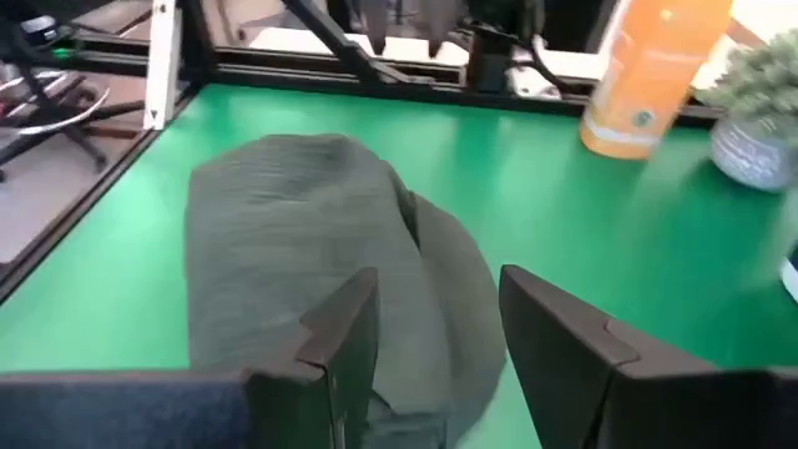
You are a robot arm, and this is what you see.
**If the gripper's fingertips are the origin and the axes are the camera's (x right, y down, z forward), what are the orange bottle's coordinates in cm?**
(22.2, -18.2, 23.1)

